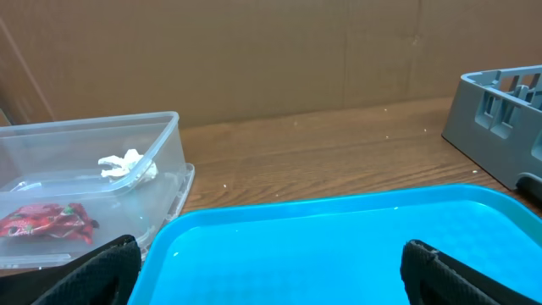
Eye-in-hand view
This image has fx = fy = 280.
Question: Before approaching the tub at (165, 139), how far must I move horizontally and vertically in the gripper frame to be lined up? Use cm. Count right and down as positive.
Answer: [-12.7, 5.7]

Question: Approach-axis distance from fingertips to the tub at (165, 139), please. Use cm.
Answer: 23.1

